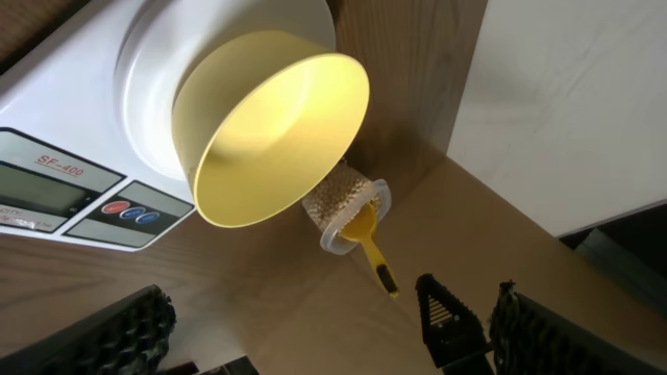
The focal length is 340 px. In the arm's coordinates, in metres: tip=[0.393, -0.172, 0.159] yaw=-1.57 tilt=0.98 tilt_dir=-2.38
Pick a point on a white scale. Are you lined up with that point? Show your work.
White scale: pixel (96, 191)
Spot straight below the gripper: (85, 50)
Gap right in the image ≈ -0.044 m (measured parallel to the ground, though from here the point appears right of the landing spot)
Gap up in the image ≈ -0.077 m
Image right, in the arm's axes = (cos(yaw), sin(yaw)) = (cos(-1.57), sin(-1.57)) = (0.001, -1.000)
Image up, in the arm's axes = (-sin(yaw), cos(yaw)) = (1.000, 0.001)
Move = gap right · image right + gap up · image up = -0.044 · (0.001, -1.000) + (-0.077) · (1.000, 0.001) = (-0.077, 0.044) m
New position = tip + move = (0.393, -0.172) + (-0.077, 0.044) = (0.316, -0.128) m
Length of the move = √((-0.077)² + 0.044²) = 0.089 m
Lined up (within 0.02 m)? 0.089 ≥ 0.02, so no
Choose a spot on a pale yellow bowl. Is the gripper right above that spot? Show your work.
Pale yellow bowl: pixel (272, 99)
Spot straight below the gripper: (85, 50)
Gap right in the image ≈ 0.069 m
Gap up in the image ≈ -0.066 m
Image right, in the arm's axes = (cos(yaw), sin(yaw)) = (cos(-1.57), sin(-1.57)) = (0.001, -1.000)
Image up, in the arm's axes = (-sin(yaw), cos(yaw)) = (1.000, 0.001)
Move = gap right · image right + gap up · image up = 0.069 · (0.001, -1.000) + (-0.066) · (1.000, 0.001) = (-0.066, -0.069) m
New position = tip + move = (0.393, -0.172) + (-0.066, -0.069) = (0.327, -0.241) m
Length of the move = √((-0.066)² + (-0.069)²) = 0.095 m
Lined up (within 0.02 m)? 0.095 ≥ 0.02, so no
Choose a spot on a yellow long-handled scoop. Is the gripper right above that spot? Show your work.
Yellow long-handled scoop: pixel (357, 232)
Spot straight below the gripper: (85, 50)
Gap right in the image ≈ 0.131 m
Gap up in the image ≈ -0.364 m
Image right, in the arm's axes = (cos(yaw), sin(yaw)) = (cos(-1.57), sin(-1.57)) = (0.001, -1.000)
Image up, in the arm's axes = (-sin(yaw), cos(yaw)) = (1.000, 0.001)
Move = gap right · image right + gap up · image up = 0.131 · (0.001, -1.000) + (-0.364) · (1.000, 0.001) = (-0.364, -0.131) m
New position = tip + move = (0.393, -0.172) + (-0.364, -0.131) = (0.029, -0.303) m
Length of the move = √((-0.364)² + (-0.131)²) = 0.387 m
Lined up (within 0.02 m)? 0.387 ≥ 0.02, so no
